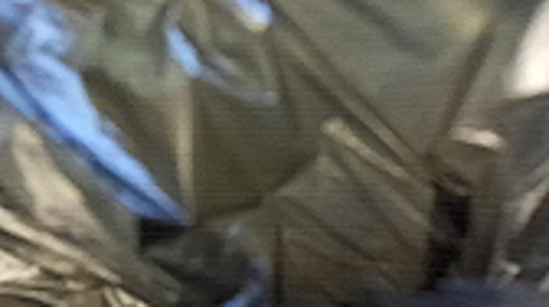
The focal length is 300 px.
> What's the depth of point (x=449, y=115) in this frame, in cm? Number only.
14.2
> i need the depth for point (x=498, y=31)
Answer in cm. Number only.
13.8
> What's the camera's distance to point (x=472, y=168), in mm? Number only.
140
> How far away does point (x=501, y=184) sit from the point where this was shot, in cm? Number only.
11.6
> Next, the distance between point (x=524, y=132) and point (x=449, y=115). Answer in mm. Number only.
31
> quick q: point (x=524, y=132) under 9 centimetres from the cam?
Nope.
